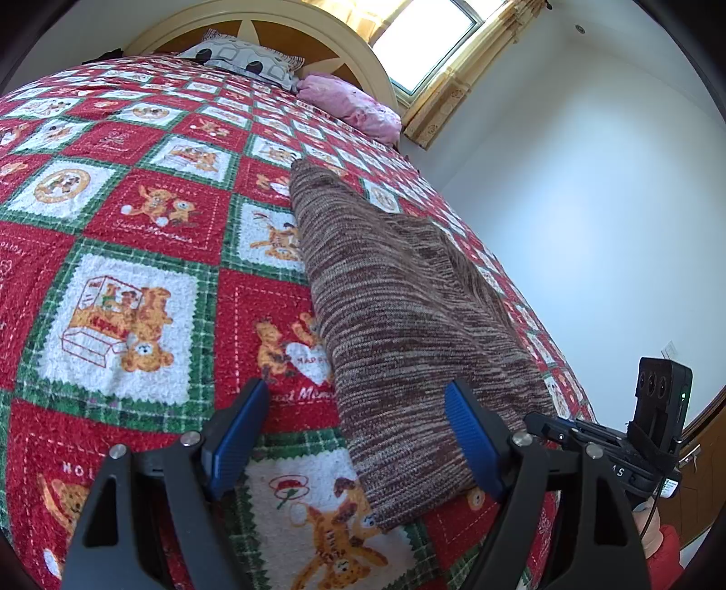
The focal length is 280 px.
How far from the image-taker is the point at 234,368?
0.384 feet

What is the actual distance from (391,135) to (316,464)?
4.743 feet

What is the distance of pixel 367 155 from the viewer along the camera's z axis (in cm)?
67.8

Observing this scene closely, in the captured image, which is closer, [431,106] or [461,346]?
[461,346]

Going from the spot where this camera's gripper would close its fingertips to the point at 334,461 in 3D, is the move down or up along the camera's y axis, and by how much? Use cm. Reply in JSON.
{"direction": "down", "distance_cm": 3.3}

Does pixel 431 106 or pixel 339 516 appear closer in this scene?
pixel 339 516

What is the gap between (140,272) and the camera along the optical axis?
11.4cm

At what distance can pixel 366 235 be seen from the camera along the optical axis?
0.18 m

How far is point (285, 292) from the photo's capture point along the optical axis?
0.17 metres

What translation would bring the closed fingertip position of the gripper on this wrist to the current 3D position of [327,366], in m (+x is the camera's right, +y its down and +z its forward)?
(-0.015, -0.004, 0.017)

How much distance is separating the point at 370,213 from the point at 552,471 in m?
0.21

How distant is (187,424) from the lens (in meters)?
0.09

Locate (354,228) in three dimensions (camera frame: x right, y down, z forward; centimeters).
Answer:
(-0.1, -5.3, 17.6)

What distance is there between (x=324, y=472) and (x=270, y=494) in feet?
0.09

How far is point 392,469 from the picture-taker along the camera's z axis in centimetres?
10.1

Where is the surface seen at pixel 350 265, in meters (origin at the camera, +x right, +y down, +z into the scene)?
(-0.003, -0.025, 0.158)

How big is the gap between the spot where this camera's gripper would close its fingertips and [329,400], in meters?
0.02

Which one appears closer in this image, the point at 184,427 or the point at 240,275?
the point at 184,427

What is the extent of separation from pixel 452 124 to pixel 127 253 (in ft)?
7.26

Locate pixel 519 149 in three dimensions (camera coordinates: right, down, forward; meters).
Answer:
(1.208, -1.176, 1.527)

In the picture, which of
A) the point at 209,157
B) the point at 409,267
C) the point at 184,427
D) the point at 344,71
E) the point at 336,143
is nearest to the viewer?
the point at 184,427

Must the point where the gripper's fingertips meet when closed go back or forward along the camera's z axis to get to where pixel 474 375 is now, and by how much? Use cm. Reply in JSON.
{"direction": "forward", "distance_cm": 3.0}

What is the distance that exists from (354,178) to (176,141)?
280 mm

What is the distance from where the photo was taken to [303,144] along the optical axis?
1.408ft

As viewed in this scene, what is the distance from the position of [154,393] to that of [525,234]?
1.90m

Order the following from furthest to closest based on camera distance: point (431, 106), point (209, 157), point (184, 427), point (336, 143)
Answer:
point (431, 106) → point (336, 143) → point (209, 157) → point (184, 427)

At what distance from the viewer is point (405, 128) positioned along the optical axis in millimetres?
1539
